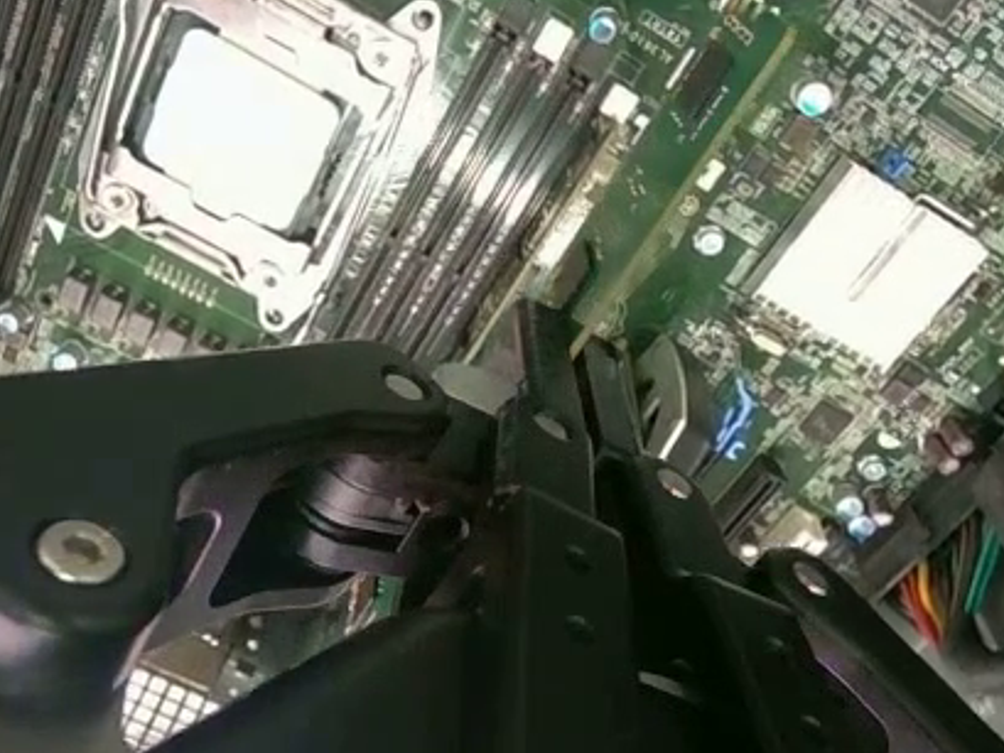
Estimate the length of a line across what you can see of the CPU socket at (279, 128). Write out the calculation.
Real size ~ 7.7 cm
Opposite edges: (119, 32), (384, 191)
Size in pixels = sqrt((384 - 119)**2 + (191 - 32)**2) = 309 px
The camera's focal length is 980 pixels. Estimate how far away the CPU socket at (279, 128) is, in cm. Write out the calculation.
Depth = focal length * real size / size in pixels = 980 * 7.7 / 309 = 24.4 cm
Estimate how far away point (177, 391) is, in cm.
9.7
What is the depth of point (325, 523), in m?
0.11
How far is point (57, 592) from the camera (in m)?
0.07
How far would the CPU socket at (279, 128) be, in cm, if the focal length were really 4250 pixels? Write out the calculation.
Depth = focal length * real size / size in pixels = 4250 * 7.7 / 309 = 105.9 cm
